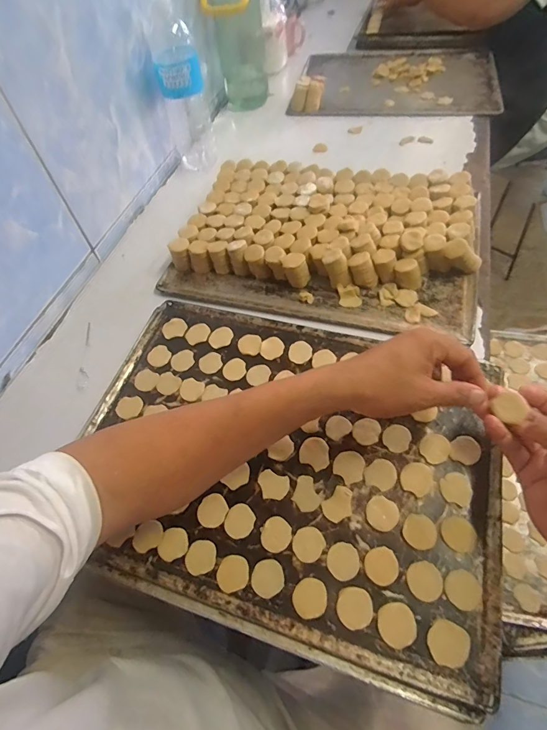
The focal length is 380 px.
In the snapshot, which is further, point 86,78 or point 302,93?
point 302,93

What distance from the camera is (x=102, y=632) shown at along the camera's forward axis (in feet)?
1.527

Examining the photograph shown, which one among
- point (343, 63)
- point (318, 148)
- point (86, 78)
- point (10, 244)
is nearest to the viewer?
point (10, 244)

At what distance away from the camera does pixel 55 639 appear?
1.516ft

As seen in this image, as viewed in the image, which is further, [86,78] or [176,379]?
[86,78]

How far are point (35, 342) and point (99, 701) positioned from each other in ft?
1.451

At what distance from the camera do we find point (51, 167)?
52.0cm

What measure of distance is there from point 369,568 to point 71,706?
0.248 metres

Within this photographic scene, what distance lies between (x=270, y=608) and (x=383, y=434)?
205 mm

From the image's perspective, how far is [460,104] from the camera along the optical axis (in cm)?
83.1

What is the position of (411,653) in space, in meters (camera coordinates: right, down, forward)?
(0.114, 0.239, 0.315)

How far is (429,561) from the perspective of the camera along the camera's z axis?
34.8 cm

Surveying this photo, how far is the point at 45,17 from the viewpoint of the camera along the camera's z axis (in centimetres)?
47.5

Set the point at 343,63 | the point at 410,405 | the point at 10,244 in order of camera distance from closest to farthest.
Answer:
the point at 410,405
the point at 10,244
the point at 343,63

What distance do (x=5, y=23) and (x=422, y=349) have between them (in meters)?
0.584

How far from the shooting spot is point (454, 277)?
544mm

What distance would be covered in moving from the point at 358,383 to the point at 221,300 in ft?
1.001

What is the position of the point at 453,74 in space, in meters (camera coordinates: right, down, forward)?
(0.426, -0.687, 0.899)

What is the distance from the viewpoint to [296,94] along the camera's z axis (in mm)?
870

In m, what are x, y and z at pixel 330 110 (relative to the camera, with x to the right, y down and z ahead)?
(0.132, -0.585, 0.873)

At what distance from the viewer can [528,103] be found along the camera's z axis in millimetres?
1044

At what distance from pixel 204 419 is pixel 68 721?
21.2 centimetres

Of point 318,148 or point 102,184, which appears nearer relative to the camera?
point 102,184
